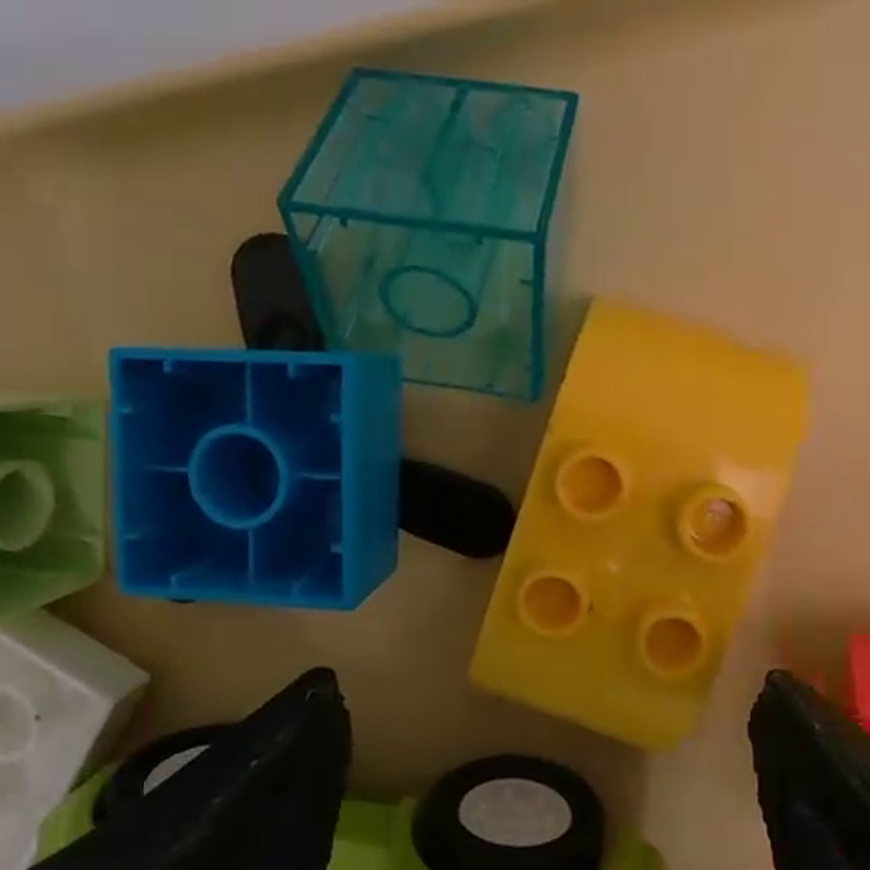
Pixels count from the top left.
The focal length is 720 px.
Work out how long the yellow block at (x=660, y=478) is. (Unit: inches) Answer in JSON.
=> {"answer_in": 2.3}
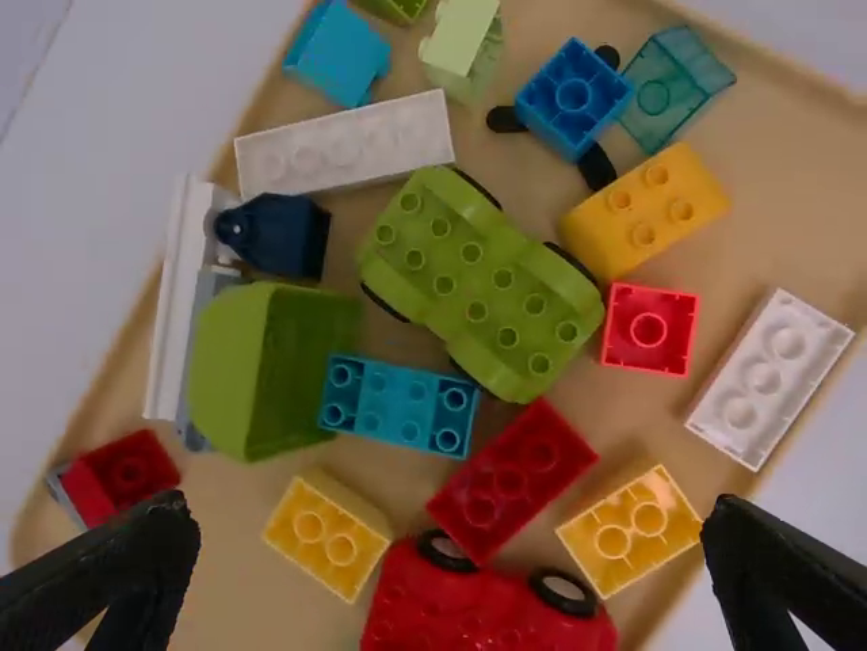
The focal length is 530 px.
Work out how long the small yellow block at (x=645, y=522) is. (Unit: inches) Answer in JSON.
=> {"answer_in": 1.9}
